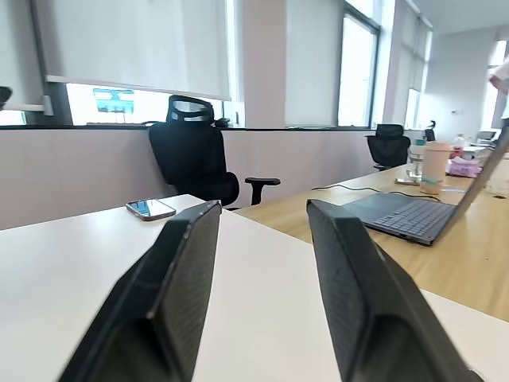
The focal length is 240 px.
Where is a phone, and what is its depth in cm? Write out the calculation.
Location: (149, 208)
Endpoints: (128, 210), (176, 210)
Size in the image = 176 - 128 = 48 px
Real size ≈ 13.0 cm
Depth = focal length × real size / size in the image = 240 × 13.0 / 48 = 65.0 cm
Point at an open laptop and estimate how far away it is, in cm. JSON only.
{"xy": [398, 213], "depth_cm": 62.7}
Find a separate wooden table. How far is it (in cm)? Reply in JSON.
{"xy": [477, 263], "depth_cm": 40.4}
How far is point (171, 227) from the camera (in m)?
0.073
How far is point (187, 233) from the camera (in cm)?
6.9
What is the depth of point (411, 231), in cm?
50.8
